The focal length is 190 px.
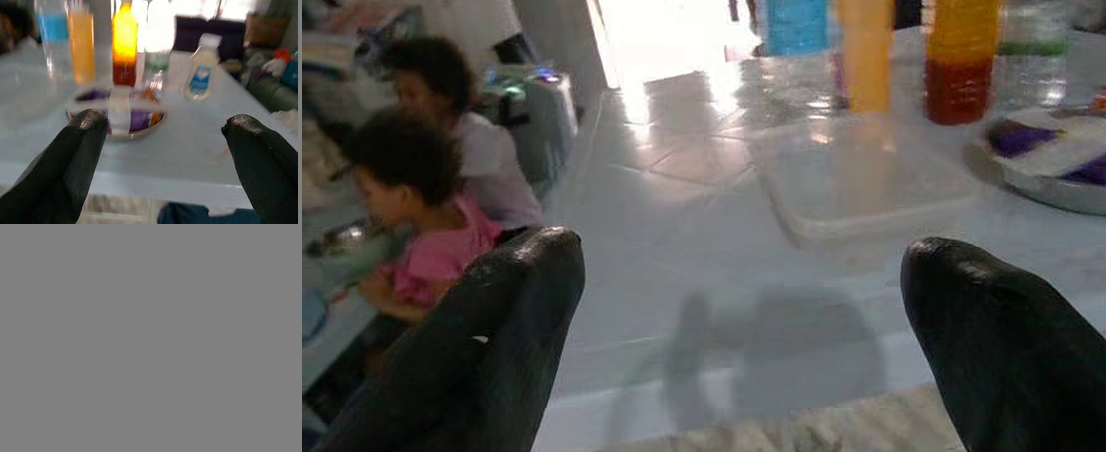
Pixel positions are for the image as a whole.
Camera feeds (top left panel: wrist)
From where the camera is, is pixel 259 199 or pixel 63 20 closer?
pixel 259 199

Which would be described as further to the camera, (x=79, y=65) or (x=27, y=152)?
(x=79, y=65)

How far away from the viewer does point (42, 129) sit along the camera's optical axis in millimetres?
282

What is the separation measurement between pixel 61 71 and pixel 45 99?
3.62 inches

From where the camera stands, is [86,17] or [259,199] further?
[86,17]

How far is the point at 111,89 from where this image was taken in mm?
324

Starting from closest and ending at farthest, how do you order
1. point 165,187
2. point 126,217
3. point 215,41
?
point 165,187 < point 215,41 < point 126,217

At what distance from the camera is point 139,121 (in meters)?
0.262

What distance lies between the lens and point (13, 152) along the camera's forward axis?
237mm

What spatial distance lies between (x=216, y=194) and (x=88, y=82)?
0.361 metres

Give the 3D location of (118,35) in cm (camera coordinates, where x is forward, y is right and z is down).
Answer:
(38.2, -6.2, -15.2)

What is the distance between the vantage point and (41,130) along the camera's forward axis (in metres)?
0.280

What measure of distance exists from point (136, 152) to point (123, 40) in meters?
0.243

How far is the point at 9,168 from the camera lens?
214 millimetres

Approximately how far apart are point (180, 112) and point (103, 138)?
280mm

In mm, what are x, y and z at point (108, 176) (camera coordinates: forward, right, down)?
(213, -46, 75)

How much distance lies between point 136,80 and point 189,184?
1.004 ft

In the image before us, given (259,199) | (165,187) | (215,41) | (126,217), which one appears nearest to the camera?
(259,199)

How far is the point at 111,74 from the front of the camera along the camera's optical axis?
1.754 ft

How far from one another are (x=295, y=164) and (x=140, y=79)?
43.0cm

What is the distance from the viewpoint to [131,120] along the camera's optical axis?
25.8 cm

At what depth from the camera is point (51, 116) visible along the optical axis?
12.38 inches

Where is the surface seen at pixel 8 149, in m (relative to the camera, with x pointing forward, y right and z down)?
(0.239, -0.179, 0.050)
